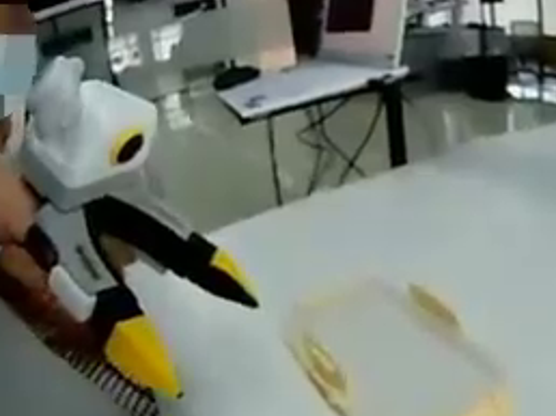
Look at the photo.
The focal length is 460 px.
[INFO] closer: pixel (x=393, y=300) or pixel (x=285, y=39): Pixel (x=393, y=300)
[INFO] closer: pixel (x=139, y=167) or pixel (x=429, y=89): Pixel (x=139, y=167)
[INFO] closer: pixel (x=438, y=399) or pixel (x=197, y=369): Pixel (x=438, y=399)
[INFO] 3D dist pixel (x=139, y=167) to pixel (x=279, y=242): 274mm
